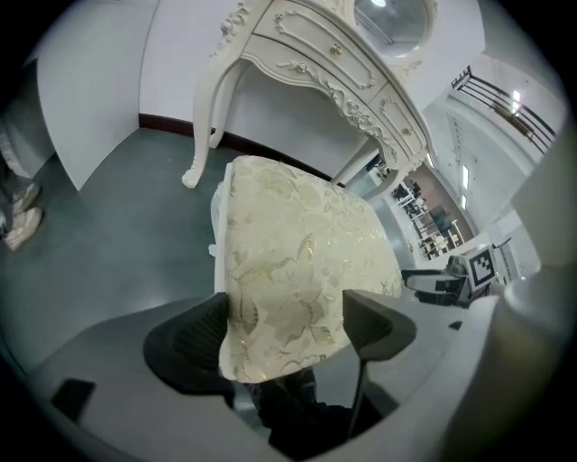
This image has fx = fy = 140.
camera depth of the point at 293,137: 813 mm
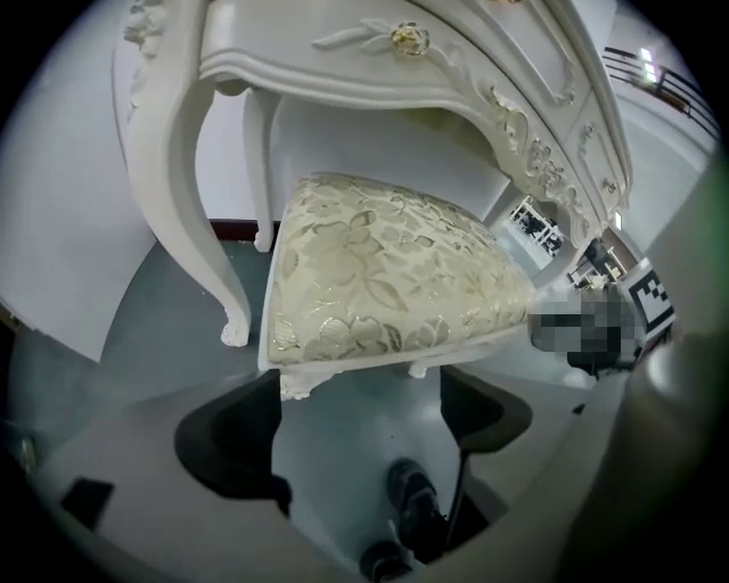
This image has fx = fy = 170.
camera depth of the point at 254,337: 453 mm
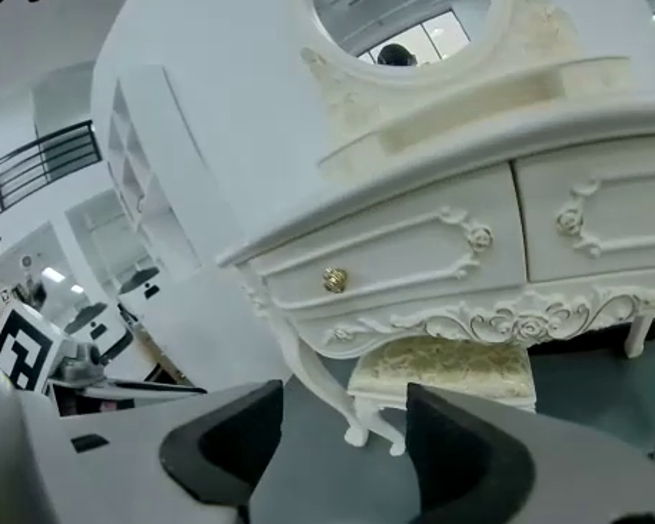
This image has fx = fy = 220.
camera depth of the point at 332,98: 507 mm
